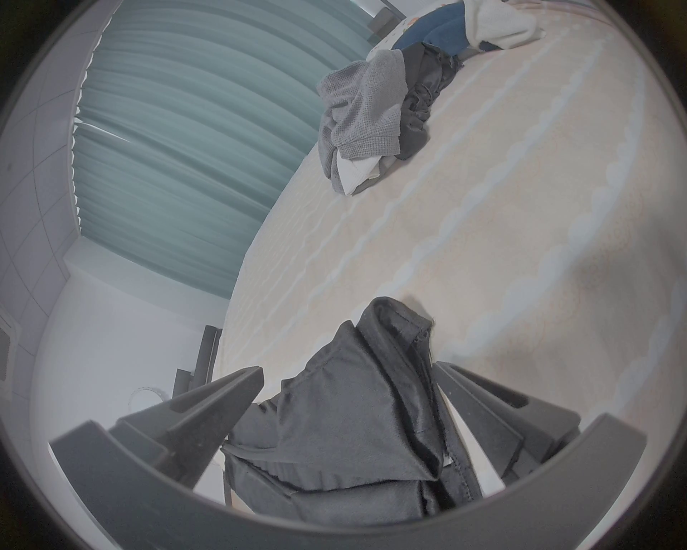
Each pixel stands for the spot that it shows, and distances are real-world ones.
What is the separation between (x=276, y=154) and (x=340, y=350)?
4.925ft

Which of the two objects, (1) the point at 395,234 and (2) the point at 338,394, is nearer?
(2) the point at 338,394

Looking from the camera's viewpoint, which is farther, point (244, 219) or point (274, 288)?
point (244, 219)

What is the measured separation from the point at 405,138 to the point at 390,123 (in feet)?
0.10

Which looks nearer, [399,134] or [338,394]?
[338,394]

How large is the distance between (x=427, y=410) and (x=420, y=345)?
0.139ft

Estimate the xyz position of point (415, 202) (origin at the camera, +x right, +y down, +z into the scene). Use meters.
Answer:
(0.073, -0.074, 0.173)

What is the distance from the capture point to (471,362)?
0.09 metres

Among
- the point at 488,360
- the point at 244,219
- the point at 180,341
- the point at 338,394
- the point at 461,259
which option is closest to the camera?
the point at 488,360

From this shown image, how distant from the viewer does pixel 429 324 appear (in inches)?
4.61

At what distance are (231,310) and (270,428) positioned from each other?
1.07 m

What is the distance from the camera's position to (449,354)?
10.1 centimetres

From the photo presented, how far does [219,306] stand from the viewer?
2315 millimetres

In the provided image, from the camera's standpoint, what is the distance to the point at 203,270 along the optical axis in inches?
76.67

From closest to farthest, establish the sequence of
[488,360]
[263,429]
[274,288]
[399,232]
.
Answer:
[488,360], [399,232], [263,429], [274,288]

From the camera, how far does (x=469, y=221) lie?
0.12 m

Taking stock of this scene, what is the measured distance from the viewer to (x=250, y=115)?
3.105 feet

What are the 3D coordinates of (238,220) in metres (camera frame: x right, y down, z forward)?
(-0.980, -0.509, 1.563)

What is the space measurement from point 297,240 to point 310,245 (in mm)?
98

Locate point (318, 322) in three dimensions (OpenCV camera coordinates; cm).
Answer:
(-3.0, 5.9, 23.0)

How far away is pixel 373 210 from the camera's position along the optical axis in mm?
227

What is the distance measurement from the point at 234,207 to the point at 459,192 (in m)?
1.79

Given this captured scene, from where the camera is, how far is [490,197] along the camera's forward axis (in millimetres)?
110
